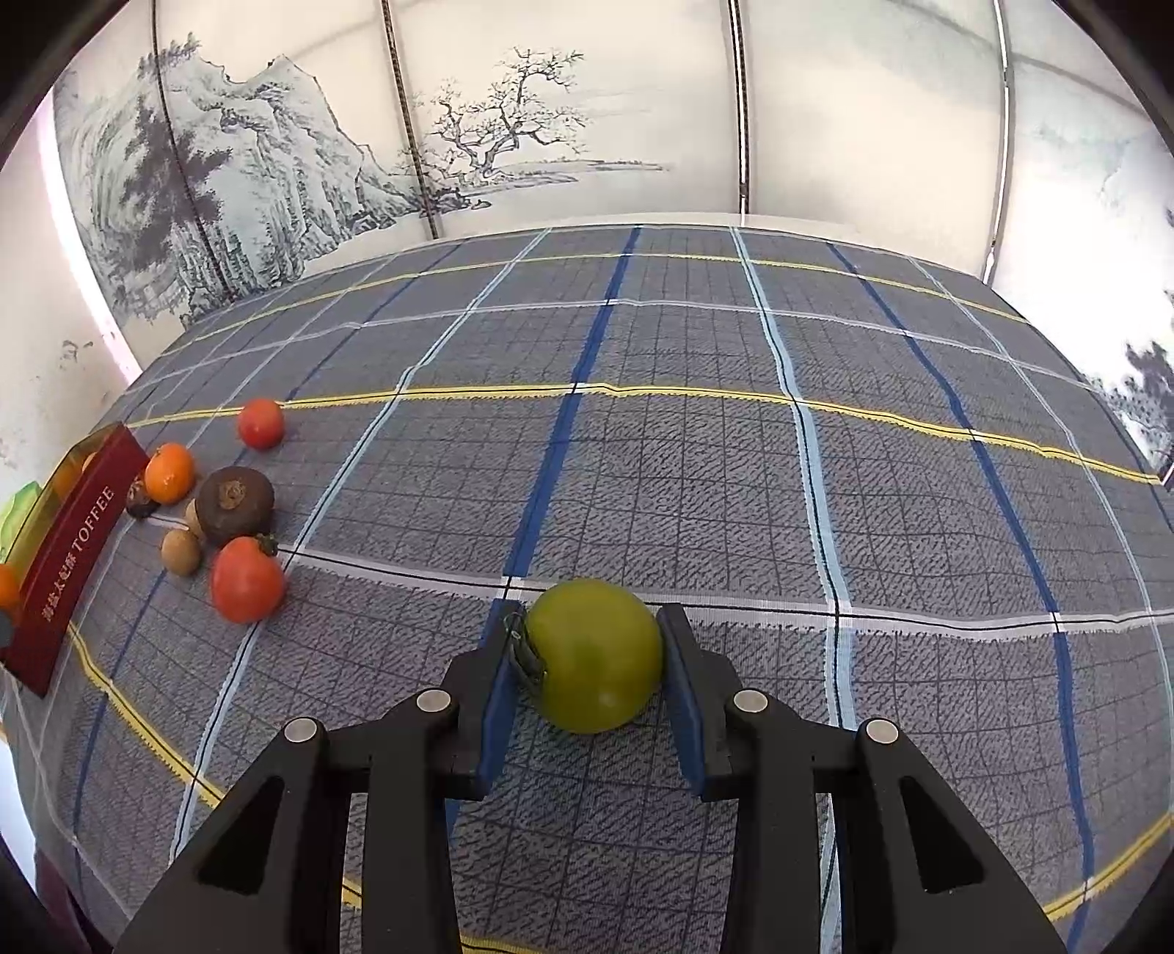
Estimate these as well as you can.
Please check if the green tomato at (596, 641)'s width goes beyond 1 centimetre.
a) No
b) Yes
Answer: b) Yes
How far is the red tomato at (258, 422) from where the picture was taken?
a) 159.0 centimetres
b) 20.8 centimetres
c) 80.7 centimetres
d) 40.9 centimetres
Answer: b) 20.8 centimetres
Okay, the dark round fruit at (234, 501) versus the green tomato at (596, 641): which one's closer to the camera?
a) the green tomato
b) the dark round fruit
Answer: a) the green tomato
